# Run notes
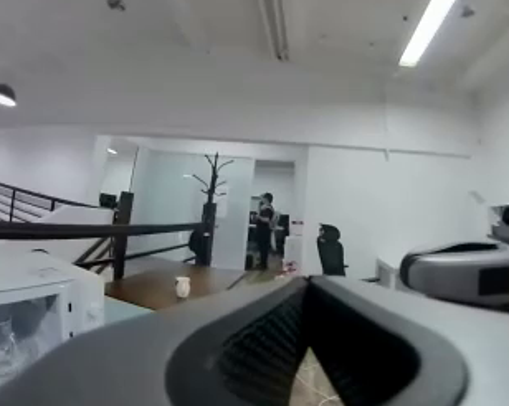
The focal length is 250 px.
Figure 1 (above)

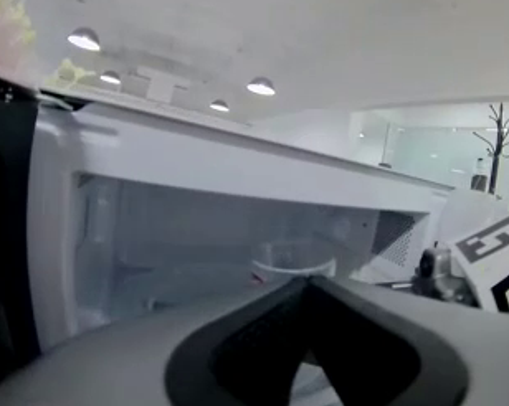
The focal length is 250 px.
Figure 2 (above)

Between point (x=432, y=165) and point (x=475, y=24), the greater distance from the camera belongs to point (x=432, y=165).
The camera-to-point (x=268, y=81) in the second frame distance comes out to 424 cm.
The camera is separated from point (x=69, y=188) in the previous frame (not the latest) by 428 cm.
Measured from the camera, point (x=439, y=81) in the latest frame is 233 cm away.
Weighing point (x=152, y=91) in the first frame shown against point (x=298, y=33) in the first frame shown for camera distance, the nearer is point (x=298, y=33) in the first frame shown.
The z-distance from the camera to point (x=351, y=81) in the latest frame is 366 cm.
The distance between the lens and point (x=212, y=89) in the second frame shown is 667 cm.
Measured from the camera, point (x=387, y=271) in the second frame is 26 cm away.
